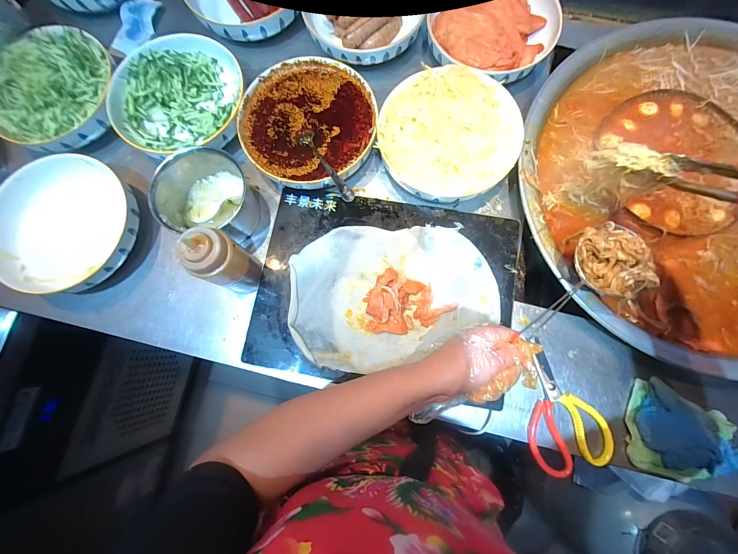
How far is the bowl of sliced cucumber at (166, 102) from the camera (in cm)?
58.6
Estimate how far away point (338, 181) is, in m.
0.517
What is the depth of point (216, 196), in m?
0.474
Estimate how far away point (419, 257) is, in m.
0.499
